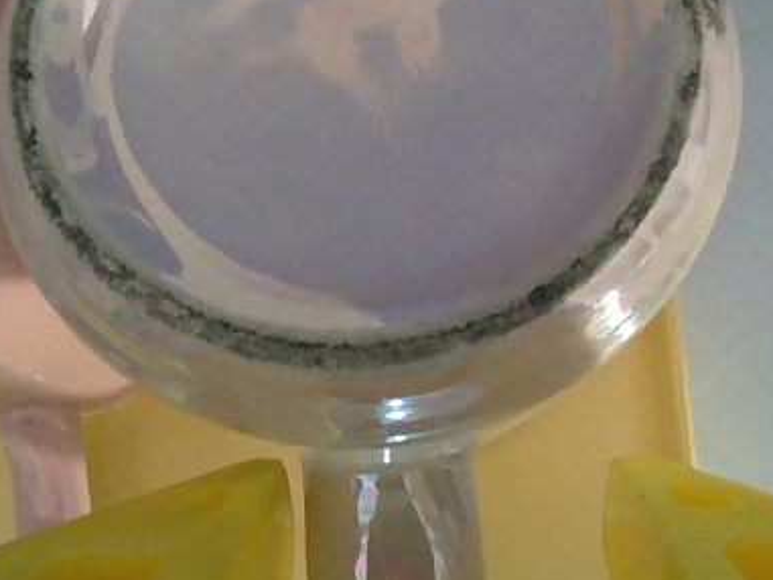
### What three-part shift, in the hand's frame, reaches the shiny pink mug near x=364, y=80?
left by 0.01 m / up by 0.05 m / forward by 0.01 m

